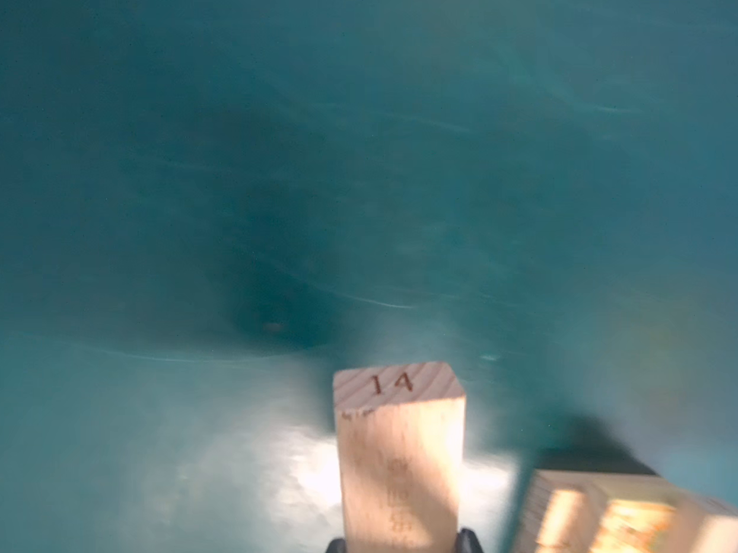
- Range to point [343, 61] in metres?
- 0.122 meters.
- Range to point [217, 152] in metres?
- 0.119 meters.
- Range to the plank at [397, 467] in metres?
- 0.075 meters.
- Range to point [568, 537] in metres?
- 0.147 meters.
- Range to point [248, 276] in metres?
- 0.125 meters.
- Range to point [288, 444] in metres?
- 0.135 meters.
